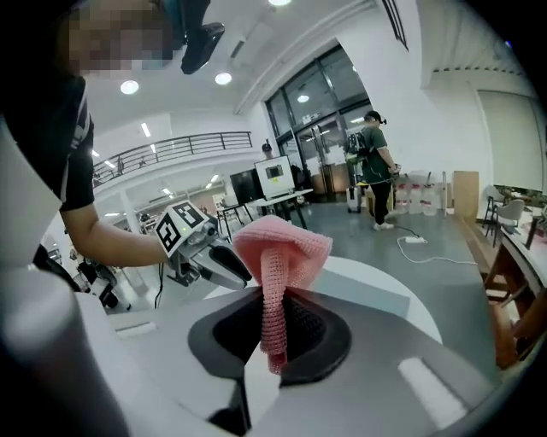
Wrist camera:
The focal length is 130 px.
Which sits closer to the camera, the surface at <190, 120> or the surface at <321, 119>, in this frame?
The surface at <321, 119> is the nearer one.
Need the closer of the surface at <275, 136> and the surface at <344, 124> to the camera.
The closer one is the surface at <344, 124>.
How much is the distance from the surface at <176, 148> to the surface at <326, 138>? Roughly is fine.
16ft
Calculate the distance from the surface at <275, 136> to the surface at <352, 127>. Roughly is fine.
9ft
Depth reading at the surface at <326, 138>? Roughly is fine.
10ft from the camera.
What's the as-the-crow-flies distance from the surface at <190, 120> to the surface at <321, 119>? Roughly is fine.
About 16ft, straight-line.
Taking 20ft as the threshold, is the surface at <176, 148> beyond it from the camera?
No.
